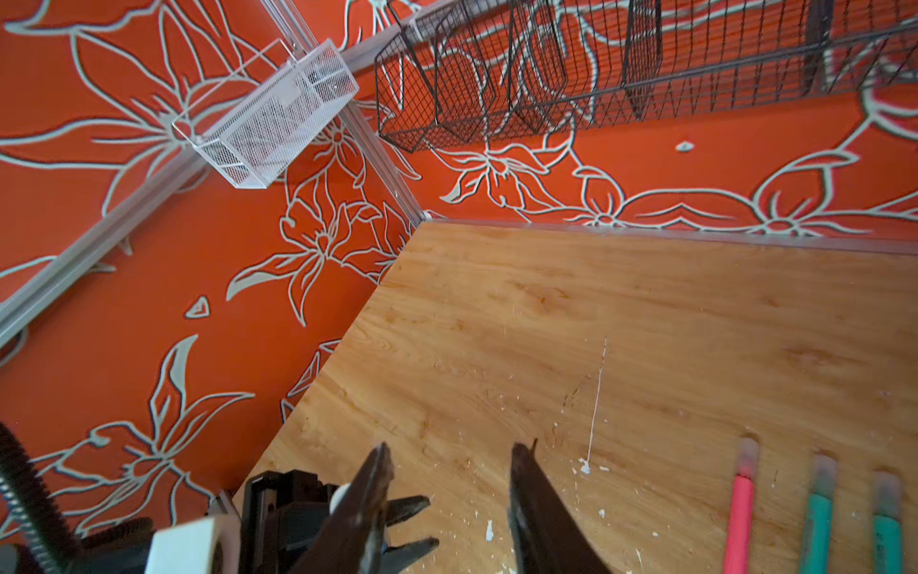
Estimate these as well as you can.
- the red-pink pen at (747, 461) relative to gripper (cm; positive means right and down and forward): [31.1, 21.9, 15.1]
